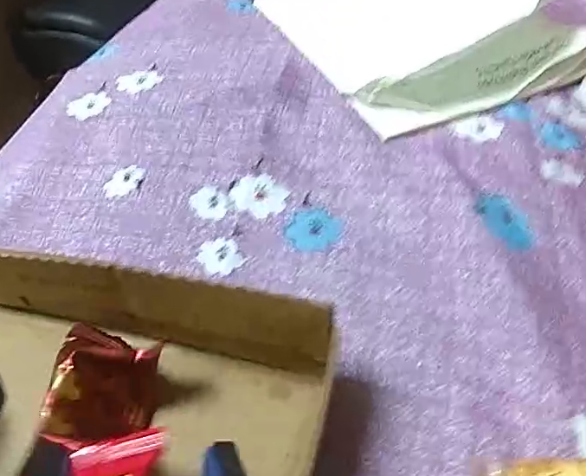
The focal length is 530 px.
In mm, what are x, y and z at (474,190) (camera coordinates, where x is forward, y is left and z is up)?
(223, -80, 22)

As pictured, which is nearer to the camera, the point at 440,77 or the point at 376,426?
the point at 376,426

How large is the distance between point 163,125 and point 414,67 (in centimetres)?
13.4

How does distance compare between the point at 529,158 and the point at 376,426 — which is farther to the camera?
the point at 529,158

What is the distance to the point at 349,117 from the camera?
0.263m

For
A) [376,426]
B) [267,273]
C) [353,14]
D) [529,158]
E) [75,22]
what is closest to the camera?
[376,426]

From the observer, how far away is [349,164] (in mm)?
241

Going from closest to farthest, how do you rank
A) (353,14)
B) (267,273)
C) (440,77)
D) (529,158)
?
(267,273) → (529,158) → (440,77) → (353,14)

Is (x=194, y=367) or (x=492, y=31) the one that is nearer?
(x=194, y=367)

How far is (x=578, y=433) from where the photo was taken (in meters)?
0.153

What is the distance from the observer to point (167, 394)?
177 millimetres

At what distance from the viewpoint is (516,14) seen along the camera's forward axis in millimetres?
243

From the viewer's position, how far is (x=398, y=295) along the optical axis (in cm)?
19.6

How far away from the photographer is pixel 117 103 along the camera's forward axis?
0.961 feet

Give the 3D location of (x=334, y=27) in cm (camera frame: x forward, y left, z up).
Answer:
(31.6, -3.2, 13.1)

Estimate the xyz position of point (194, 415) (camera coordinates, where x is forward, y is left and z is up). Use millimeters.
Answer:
(171, 32, -60)

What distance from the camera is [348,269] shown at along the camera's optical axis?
206mm

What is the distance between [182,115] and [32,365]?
154 mm

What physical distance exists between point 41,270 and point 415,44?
21.2cm

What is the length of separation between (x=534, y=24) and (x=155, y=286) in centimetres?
24.1

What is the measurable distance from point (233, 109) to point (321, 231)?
0.313 feet

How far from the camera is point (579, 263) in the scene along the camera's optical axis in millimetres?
193

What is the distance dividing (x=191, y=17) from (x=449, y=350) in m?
0.292
